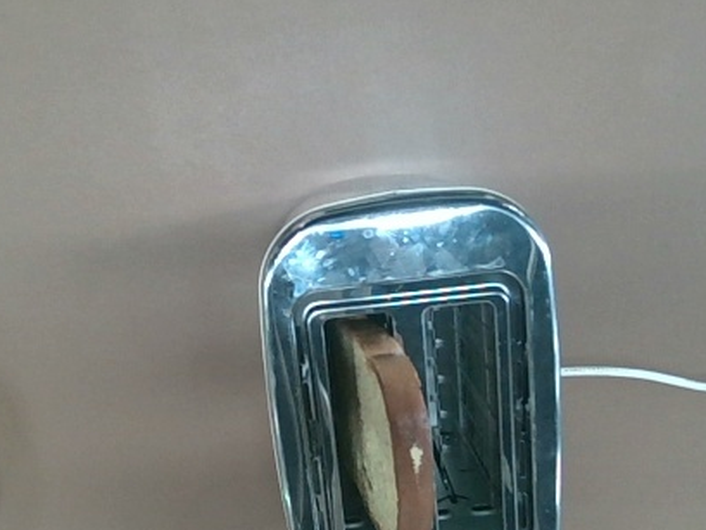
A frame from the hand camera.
<question>Range to the spot at (484, 2) (meters)? Return JSON.</question>
<answer>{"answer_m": 0.504}</answer>
<question>Based on this photo, what's the distance between the spot at (468, 275) and the spot at (37, 313) (meters)? Return JSON.</question>
<answer>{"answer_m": 0.360}</answer>
<question>closer to camera: the spot at (113, 173) or the spot at (468, 275)? Return JSON.</question>
<answer>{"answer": "spot at (468, 275)"}</answer>
<question>How far away does the spot at (209, 280) sit from the point where this was shot (meters)? Return JSON.</question>
<answer>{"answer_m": 0.521}</answer>
<question>Can you tell how far the spot at (658, 69) is from the camera (meters)? Return JSON.</question>
<answer>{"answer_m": 0.518}</answer>
<question>Can you tell how far the spot at (37, 313) is from the camera (meters)? Return JSON.</question>
<answer>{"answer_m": 0.518}</answer>
<question>Please compute the straight-line distance between the spot at (484, 2) and the spot at (113, 173). Report lengths in meters. Return JSON.</question>
<answer>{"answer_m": 0.300}</answer>
